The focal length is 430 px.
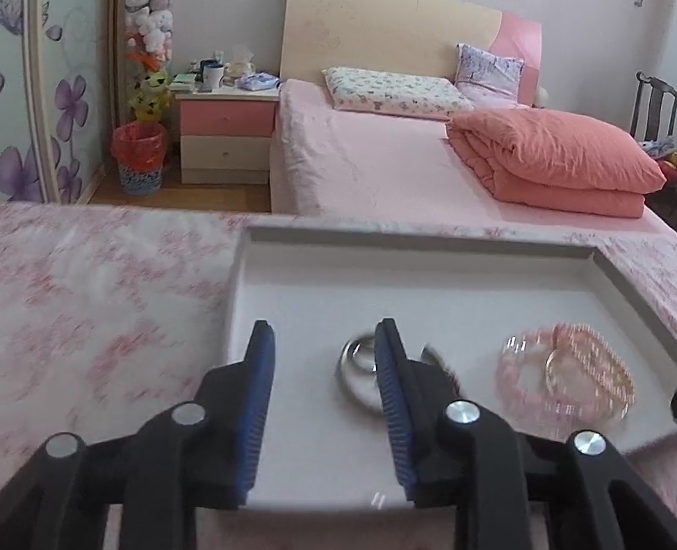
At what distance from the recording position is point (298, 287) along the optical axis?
306 millimetres

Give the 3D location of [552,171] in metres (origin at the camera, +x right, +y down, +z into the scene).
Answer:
(0.633, -0.289, 1.117)

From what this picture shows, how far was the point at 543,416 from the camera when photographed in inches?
9.22

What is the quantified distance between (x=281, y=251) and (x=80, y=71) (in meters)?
1.705

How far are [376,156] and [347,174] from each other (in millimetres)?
189

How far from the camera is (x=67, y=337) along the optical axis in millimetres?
230

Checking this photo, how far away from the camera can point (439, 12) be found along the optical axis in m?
1.859

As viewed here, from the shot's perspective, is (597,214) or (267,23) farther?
(267,23)

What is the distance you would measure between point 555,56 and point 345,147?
1.794 meters

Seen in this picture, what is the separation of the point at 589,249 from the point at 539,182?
2.948 feet

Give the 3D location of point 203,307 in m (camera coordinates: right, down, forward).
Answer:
(-0.090, 0.023, 0.277)

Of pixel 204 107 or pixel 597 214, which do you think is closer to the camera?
pixel 597 214

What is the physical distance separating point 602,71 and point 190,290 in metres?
3.041

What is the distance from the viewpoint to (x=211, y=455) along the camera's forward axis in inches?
2.87

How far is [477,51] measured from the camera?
1.915m

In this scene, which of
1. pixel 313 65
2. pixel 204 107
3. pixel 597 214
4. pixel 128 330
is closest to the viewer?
pixel 128 330

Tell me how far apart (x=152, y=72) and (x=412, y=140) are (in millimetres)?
1242

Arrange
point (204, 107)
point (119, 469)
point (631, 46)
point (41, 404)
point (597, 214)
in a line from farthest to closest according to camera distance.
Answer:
1. point (631, 46)
2. point (204, 107)
3. point (597, 214)
4. point (41, 404)
5. point (119, 469)

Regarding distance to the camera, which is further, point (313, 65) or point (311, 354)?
point (313, 65)

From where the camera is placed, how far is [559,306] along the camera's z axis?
1.071 feet

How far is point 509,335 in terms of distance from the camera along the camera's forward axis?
0.292 m

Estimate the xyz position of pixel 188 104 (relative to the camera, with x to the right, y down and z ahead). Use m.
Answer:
(-0.662, -0.737, 1.686)

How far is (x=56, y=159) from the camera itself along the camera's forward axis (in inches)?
51.85
